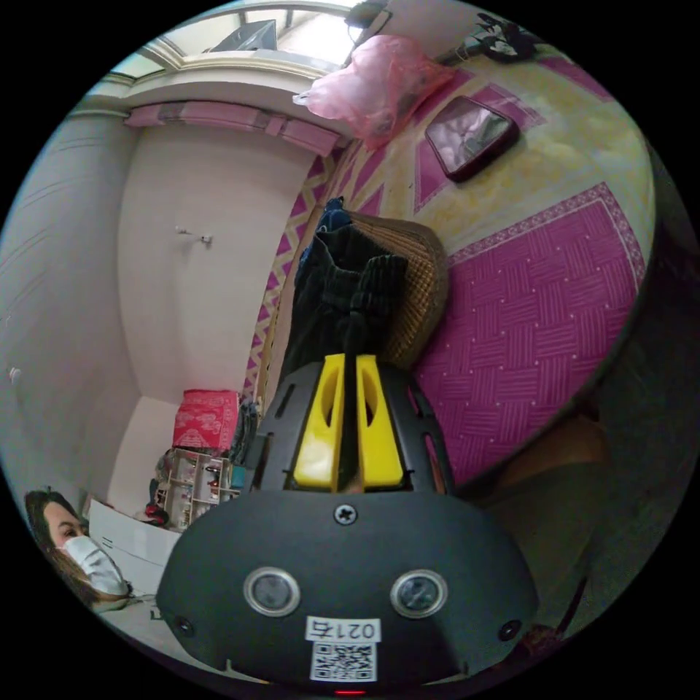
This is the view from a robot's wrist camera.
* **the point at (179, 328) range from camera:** 2.51 meters
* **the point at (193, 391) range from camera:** 3.28 meters
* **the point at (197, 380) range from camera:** 3.22 meters
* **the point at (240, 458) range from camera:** 1.27 meters
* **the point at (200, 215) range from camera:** 1.72 meters
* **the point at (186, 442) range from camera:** 2.77 meters
